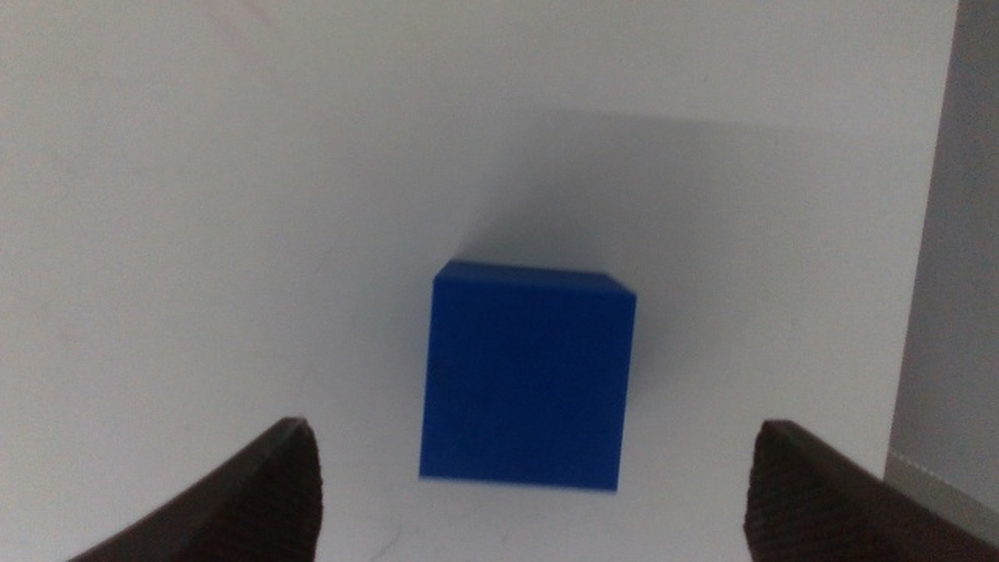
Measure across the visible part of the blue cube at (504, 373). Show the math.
Real size ~ 4.8 cm
Opposite edges: (427, 367), (628, 384)
Apparent size = sqrt((628 - 427)**2 + (384 - 367)**2) = 202 px
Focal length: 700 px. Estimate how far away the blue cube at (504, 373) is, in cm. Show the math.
Depth = focal length * real size / apparent size = 700 * 4.8 / 202 = 16.6 cm
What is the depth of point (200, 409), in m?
0.219
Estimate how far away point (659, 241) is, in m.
0.214
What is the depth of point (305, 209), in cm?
21.3
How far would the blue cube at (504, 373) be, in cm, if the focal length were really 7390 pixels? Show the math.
Depth = focal length * real size / apparent size = 7390 * 4.8 / 202 = 175.6 cm
